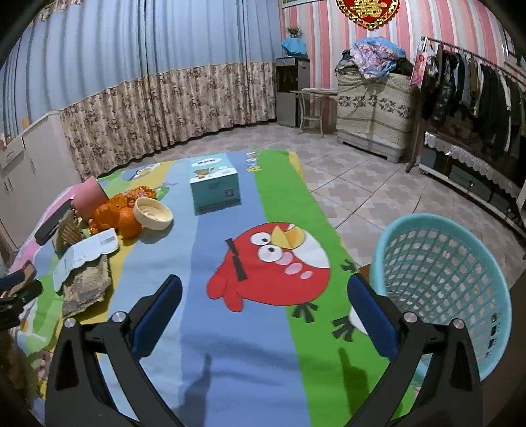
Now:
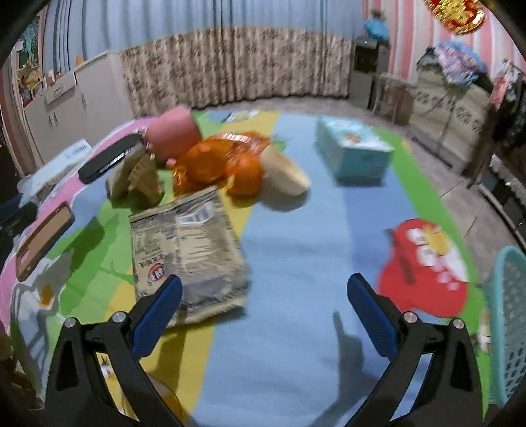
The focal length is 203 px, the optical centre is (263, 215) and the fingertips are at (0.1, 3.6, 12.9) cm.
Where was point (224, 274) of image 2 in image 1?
[99, 286]
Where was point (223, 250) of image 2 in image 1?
[101, 273]
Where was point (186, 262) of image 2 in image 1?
[84, 282]
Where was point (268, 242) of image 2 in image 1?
[138, 265]
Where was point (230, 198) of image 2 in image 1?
[123, 240]
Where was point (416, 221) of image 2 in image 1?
[262, 226]
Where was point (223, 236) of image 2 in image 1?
[102, 266]
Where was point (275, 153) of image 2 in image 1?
[148, 201]
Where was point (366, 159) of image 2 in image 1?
[216, 186]
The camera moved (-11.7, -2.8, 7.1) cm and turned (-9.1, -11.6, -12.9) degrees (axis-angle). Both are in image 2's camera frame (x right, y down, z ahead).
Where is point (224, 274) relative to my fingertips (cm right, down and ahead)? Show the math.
Same point in image 1: (99, 286)
Lens distortion: too large to triangulate
Depth ≈ 13.4 cm
Right of the camera ≈ -2.7 cm
Down from the camera ≈ 4.0 cm
From the fingertips = (right, down, depth) - fingertips = (-2.7, 4.0, 13.4) - (0.1, 3.6, 12.9) = (-2.8, 0.4, 0.5) cm
Is that point where the fingertips would close? maybe
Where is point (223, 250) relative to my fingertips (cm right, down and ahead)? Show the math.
Same point in image 1: (101, 273)
Lens distortion: too large to triangulate
Depth ≈ 15.0 cm
Right of the camera = (x - centre x) × depth / focal length = (223 - 263) × 15.0 / 203 = -3.0 cm
Down from the camera = (y - centre y) × depth / focal length = (250 - 215) × 15.0 / 203 = 2.6 cm
From the fingertips = (right, down, depth) - fingertips = (-3.0, 2.6, 15.0) - (0.1, 3.6, 12.9) = (-3.1, -1.0, 2.1) cm
Is that point where the fingertips would close? no
